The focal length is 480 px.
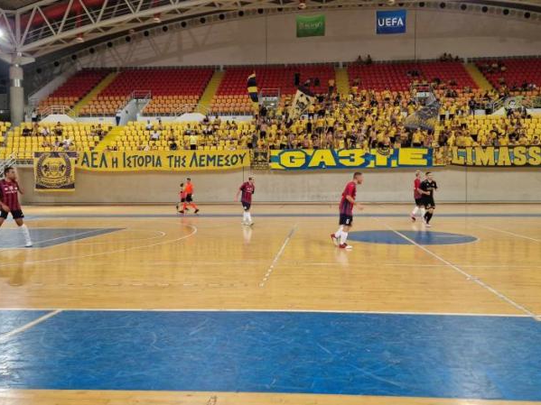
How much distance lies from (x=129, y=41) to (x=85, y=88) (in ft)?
23.8

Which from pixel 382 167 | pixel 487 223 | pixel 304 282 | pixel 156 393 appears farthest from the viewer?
pixel 382 167

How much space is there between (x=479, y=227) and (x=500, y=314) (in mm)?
11701

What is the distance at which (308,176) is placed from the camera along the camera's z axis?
1280 inches

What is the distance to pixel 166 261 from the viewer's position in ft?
34.1

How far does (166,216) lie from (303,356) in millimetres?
19352

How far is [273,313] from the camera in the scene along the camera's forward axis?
604 centimetres

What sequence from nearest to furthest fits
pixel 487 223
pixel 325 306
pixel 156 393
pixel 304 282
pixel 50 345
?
pixel 156 393 < pixel 50 345 < pixel 325 306 < pixel 304 282 < pixel 487 223

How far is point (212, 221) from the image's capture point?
67.4ft

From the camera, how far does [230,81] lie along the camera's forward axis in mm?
44313

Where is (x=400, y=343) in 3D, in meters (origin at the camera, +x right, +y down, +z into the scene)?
(1.31, 1.42, 4.80)

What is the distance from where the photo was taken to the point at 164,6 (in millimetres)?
35209

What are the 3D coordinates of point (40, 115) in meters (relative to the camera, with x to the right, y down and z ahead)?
(-18.59, -7.08, 39.38)

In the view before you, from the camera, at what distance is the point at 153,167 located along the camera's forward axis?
3335 cm

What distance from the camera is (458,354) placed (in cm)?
450

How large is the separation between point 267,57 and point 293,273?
1620 inches

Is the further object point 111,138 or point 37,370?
point 111,138

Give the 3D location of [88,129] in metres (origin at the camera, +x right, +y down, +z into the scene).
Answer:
(-13.72, -5.54, 36.76)

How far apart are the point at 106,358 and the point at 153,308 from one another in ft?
6.20

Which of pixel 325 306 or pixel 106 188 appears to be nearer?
pixel 325 306

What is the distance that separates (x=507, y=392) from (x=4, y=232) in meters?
16.7

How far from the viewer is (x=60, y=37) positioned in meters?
36.3

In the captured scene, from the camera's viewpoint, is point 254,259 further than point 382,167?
No
